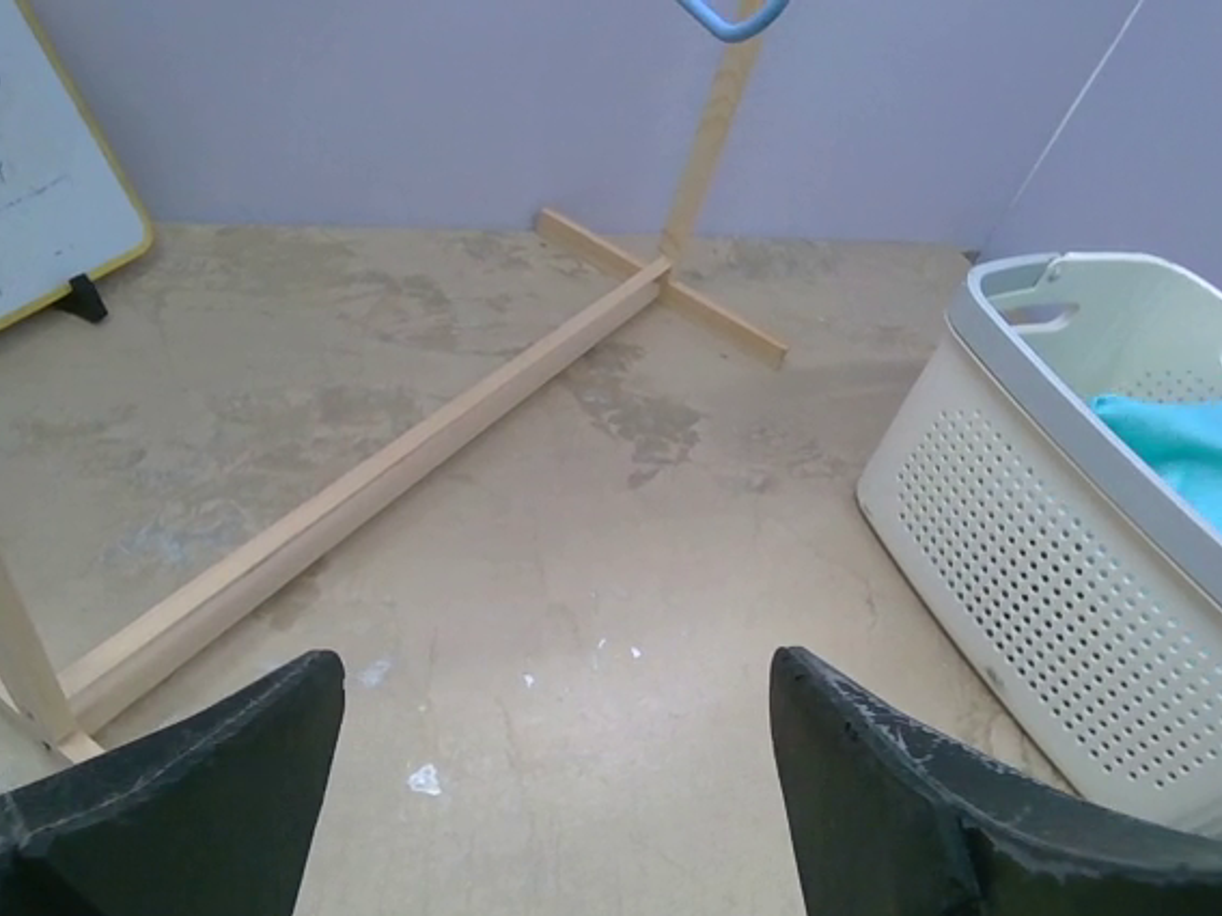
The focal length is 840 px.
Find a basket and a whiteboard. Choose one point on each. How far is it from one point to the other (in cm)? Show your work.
Basket: pixel (1115, 623), depth: about 46.7 cm
Whiteboard: pixel (18, 205), depth: about 54.8 cm
Offset in the image plane: about 72.6 cm
Depth offset = 54.8 - 46.7 = 8.1 cm
Straight-line distance = sqrt(offset in the image plane^2 + depth offset^2) = sqrt(72.6^2 + 8.1^2) = 73.1 cm
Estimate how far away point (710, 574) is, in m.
0.58
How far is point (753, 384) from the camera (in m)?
0.73
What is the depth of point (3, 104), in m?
0.54
